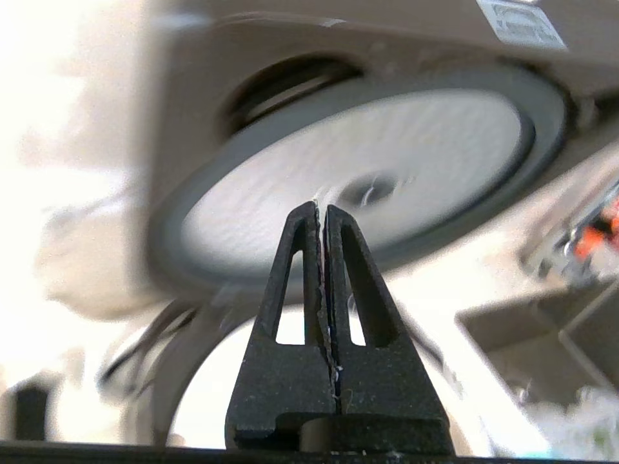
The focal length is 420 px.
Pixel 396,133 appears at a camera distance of 0.216 m.
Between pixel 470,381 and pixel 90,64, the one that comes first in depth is pixel 90,64.
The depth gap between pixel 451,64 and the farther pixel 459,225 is 0.182 m.
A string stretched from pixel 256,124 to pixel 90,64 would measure 0.202 m.
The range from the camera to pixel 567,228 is 0.745 m.
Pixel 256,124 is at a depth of 0.176 m.
